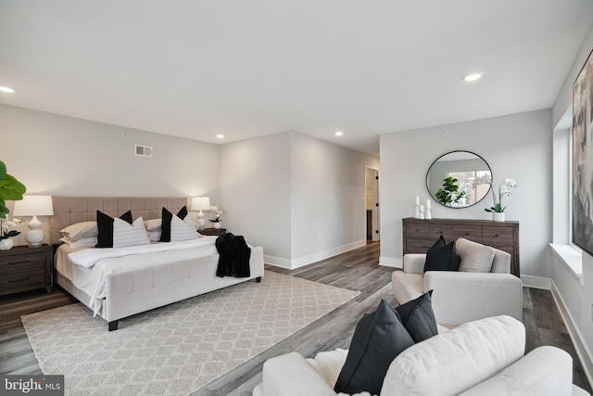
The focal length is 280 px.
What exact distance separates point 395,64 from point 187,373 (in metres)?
3.01

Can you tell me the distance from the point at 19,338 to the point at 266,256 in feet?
11.1

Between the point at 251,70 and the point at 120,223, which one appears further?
the point at 120,223

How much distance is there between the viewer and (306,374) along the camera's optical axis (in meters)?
1.04

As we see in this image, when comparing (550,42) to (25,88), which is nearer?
(550,42)

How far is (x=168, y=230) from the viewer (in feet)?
13.8

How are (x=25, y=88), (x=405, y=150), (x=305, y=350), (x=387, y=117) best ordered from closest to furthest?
(x=305, y=350) → (x=25, y=88) → (x=387, y=117) → (x=405, y=150)

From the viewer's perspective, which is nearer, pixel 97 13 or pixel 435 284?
pixel 97 13

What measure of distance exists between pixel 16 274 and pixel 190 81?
10.4ft

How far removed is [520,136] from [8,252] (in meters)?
6.82

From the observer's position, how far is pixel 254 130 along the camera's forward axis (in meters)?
4.98

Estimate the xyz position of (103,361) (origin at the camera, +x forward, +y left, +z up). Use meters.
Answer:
(2.14, 1.46, -1.23)

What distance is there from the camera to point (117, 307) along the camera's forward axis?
8.73ft

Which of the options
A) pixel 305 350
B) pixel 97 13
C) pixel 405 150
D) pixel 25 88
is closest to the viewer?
pixel 97 13

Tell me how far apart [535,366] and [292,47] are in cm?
237

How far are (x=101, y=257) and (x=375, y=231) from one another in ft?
22.1

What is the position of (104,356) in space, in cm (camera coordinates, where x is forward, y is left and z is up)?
(220, 149, -123)

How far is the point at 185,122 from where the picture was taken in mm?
4535

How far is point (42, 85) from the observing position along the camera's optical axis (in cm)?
306

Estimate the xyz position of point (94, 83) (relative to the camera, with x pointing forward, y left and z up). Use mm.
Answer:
(3012, 2150, 1210)

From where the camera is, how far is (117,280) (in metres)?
2.69

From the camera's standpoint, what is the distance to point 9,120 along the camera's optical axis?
369 centimetres

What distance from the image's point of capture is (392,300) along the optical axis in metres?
3.41
